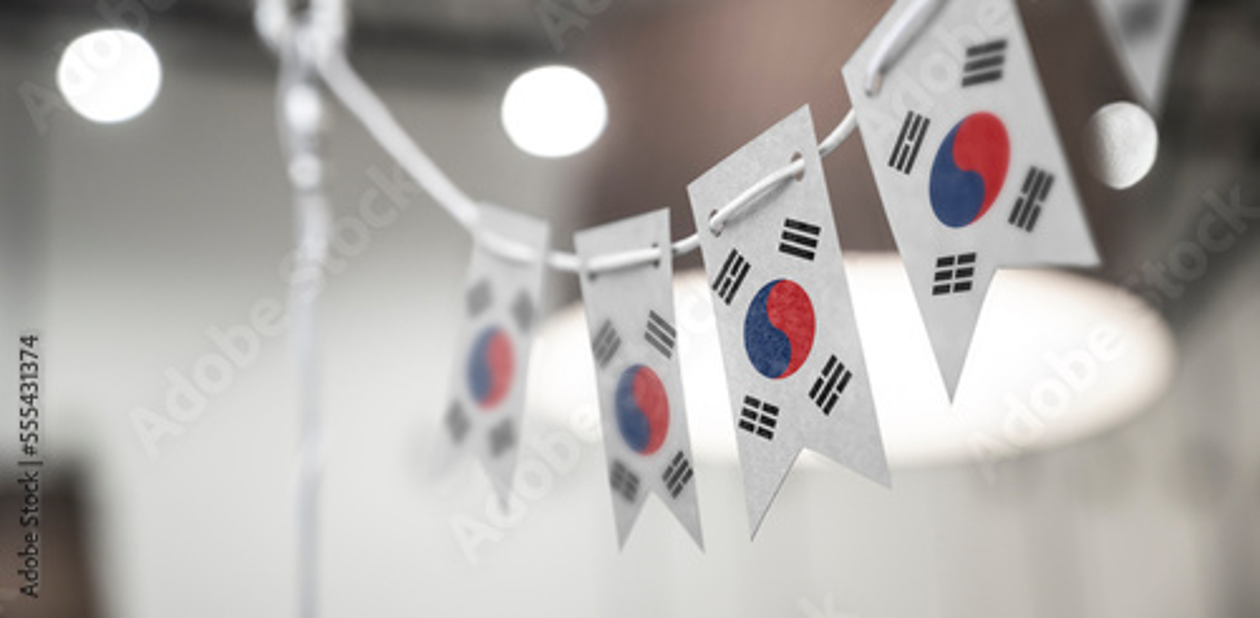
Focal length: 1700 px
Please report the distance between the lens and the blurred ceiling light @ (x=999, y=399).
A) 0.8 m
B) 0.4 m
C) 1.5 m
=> C) 1.5 m
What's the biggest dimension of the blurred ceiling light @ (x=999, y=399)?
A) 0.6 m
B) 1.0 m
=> A) 0.6 m
